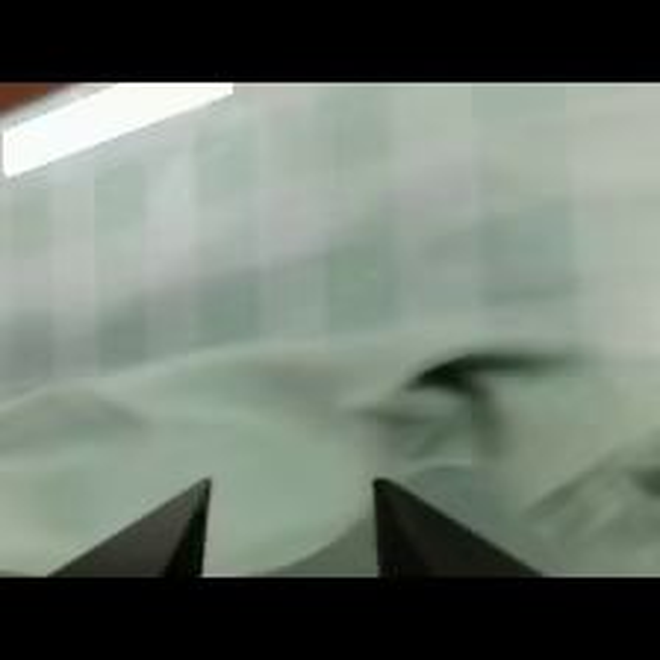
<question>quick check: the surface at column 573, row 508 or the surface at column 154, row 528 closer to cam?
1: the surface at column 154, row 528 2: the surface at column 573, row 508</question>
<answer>1: the surface at column 154, row 528</answer>
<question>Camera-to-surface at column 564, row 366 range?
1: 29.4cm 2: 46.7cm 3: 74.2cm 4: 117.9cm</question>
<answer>1: 29.4cm</answer>
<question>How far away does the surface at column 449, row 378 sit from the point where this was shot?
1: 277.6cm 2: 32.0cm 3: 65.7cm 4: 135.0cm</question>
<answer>2: 32.0cm</answer>
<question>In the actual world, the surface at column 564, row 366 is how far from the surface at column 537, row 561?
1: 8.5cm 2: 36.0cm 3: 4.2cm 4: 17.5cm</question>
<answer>1: 8.5cm</answer>
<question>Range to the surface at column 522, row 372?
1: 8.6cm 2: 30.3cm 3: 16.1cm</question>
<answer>2: 30.3cm</answer>
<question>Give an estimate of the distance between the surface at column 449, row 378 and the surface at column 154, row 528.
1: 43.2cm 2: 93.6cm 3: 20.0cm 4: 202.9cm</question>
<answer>3: 20.0cm</answer>
